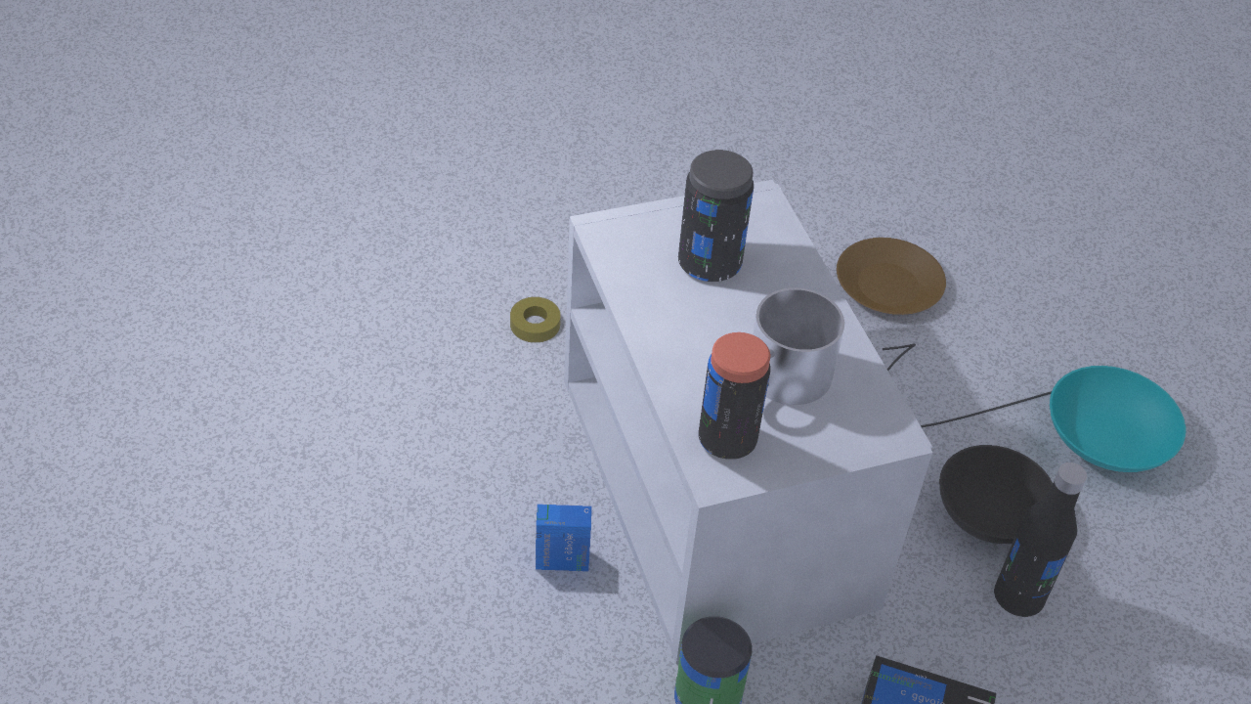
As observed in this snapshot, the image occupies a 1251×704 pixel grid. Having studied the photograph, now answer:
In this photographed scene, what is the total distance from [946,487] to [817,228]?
0.50 metres

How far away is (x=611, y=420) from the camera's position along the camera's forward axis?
1.90 meters

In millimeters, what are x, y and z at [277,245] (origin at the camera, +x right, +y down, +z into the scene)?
(-485, -148, 2100)

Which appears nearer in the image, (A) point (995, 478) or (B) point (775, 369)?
(B) point (775, 369)

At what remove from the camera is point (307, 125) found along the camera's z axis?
7.477 ft

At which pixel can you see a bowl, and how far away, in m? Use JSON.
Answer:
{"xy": [1116, 418], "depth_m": 1.958}

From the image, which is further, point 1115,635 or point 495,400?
point 495,400

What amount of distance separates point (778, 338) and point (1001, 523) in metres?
0.42

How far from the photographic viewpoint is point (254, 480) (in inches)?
71.79

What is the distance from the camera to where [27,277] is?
2.03 metres

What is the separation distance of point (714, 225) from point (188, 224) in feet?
2.86

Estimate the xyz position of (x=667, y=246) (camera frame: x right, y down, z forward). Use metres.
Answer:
(0.047, -0.120, 1.719)

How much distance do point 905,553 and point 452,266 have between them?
0.74m

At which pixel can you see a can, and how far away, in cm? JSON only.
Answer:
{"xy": [712, 662], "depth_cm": 156.0}

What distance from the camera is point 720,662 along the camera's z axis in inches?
61.43

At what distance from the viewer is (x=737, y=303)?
166.3 cm

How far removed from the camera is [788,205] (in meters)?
1.78

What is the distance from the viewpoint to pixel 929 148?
2320 millimetres

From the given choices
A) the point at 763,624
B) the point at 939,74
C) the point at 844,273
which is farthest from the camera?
the point at 939,74
